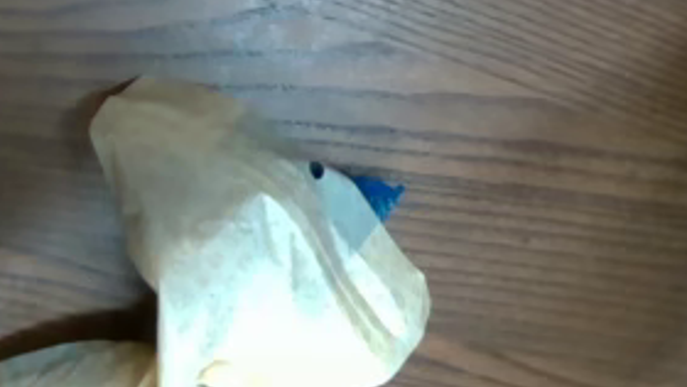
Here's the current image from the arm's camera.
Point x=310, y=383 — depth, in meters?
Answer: 0.29 meters
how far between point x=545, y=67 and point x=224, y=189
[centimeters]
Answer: 17 centimeters
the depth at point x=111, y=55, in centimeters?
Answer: 31 centimeters
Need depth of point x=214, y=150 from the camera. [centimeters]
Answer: 28 centimeters
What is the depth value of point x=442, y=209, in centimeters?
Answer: 36 centimeters
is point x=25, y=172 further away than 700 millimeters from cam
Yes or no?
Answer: No
